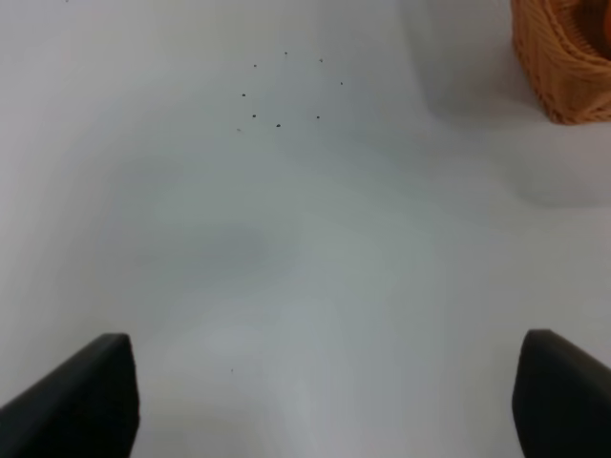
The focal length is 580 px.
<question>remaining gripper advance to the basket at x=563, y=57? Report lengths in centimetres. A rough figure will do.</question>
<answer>Approximately 28 centimetres.</answer>
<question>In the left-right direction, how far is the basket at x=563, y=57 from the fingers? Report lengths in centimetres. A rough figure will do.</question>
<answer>Should be 16 centimetres right.</answer>
